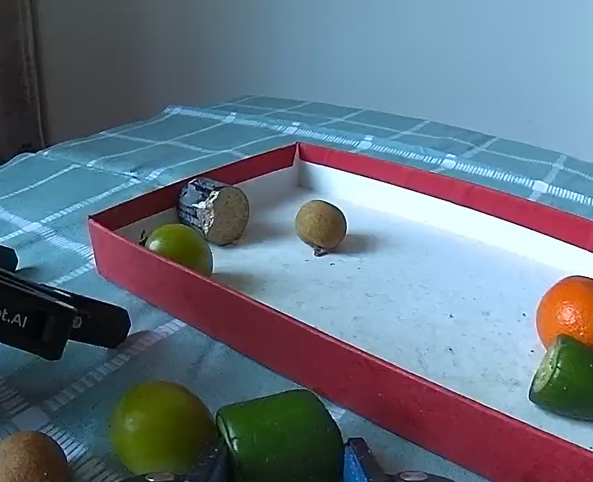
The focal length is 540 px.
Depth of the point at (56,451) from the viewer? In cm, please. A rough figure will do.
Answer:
15 cm
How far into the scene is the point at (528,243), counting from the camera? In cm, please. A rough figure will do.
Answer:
31 cm
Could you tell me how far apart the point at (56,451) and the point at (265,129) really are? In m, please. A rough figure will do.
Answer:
0.49 m
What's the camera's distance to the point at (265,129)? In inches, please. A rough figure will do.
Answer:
24 in
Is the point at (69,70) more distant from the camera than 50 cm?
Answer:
yes
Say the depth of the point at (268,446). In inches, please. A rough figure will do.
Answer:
5 in
